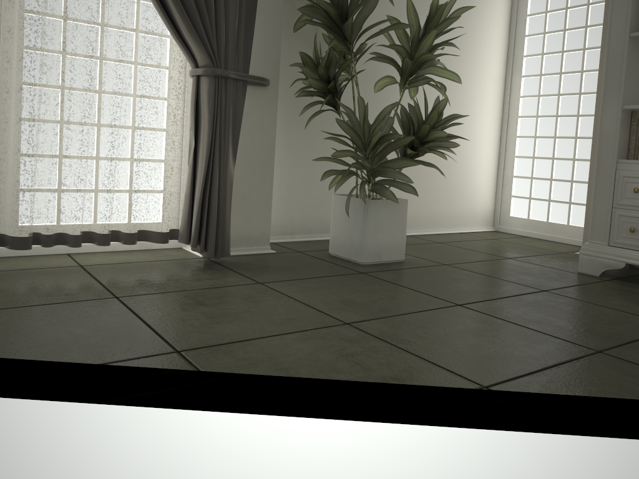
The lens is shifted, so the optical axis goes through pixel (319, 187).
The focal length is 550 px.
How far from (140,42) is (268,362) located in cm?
171

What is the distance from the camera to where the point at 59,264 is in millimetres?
2532

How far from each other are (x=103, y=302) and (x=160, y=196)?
2.58 ft

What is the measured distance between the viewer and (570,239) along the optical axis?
14.0ft

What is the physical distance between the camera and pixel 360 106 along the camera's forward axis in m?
2.89

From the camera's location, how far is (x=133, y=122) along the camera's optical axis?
8.49 ft

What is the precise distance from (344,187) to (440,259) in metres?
0.90

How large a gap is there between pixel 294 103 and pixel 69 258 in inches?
63.9

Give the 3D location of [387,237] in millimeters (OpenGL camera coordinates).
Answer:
(374, -276, -3045)

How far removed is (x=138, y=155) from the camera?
259cm

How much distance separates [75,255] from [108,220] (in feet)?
1.26

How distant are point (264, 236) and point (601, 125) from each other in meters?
1.99

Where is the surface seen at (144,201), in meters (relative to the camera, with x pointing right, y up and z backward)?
(-0.86, -0.07, -2.71)

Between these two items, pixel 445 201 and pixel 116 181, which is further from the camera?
pixel 445 201

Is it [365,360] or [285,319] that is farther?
[285,319]

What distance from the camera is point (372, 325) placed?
6.28ft

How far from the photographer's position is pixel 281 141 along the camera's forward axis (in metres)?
3.51

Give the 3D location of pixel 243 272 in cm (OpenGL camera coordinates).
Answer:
(-36, -40, -261)

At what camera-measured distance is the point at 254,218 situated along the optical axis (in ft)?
10.2

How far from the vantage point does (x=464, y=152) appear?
4.54 metres

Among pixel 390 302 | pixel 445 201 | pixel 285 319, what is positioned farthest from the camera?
pixel 445 201

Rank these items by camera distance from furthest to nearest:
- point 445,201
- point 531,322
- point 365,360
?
1. point 445,201
2. point 531,322
3. point 365,360

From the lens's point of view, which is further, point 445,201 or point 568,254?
point 445,201
